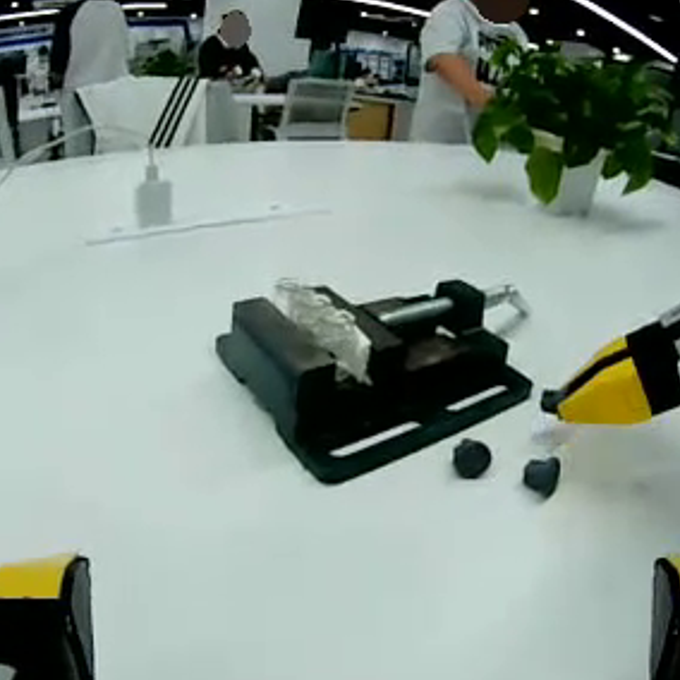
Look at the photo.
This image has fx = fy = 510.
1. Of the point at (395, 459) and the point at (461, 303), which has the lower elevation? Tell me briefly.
The one that's lower is the point at (395, 459).
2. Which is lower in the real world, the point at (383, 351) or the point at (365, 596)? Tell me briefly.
Of the point at (383, 351) and the point at (365, 596), the point at (365, 596) is lower.
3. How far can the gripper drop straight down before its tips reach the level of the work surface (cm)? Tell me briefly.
To bring its tips level with the work surface, the hand must descend 5.6 centimeters.
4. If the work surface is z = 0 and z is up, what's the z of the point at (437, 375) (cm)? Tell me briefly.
Measured up from the work surface, the point at (437, 375) is at 1.8 centimeters.
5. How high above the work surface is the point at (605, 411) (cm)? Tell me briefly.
Measured up from the work surface, the point at (605, 411) is at 3.8 centimeters.
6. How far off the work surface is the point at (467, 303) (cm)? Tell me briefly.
The point at (467, 303) is 4.1 centimeters above the work surface.
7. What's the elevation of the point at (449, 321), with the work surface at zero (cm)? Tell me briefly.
Measured up from the work surface, the point at (449, 321) is at 2.8 centimeters.
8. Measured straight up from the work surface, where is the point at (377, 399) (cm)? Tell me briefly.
Relative to the work surface, the height of the point at (377, 399) is 1.6 centimeters.
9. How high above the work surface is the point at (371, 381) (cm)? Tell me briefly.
The point at (371, 381) is 2.7 centimeters above the work surface.
